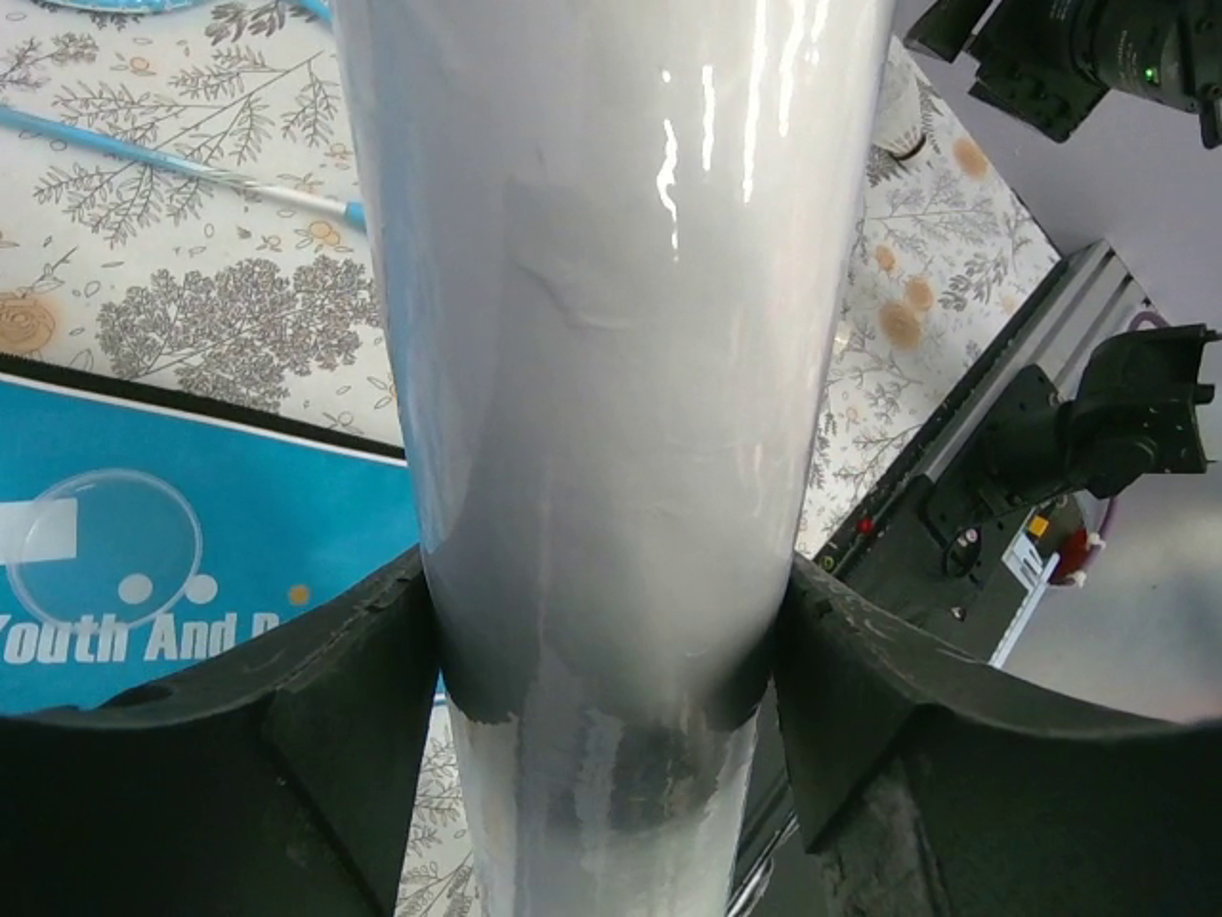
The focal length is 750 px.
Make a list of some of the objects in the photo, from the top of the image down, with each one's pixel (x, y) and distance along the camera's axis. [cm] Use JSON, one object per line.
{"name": "blue and white stick", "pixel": [352, 213], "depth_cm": 38.9}
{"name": "blue book", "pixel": [146, 532], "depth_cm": 30.6}
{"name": "clear round plastic lid", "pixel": [125, 545], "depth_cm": 30.2}

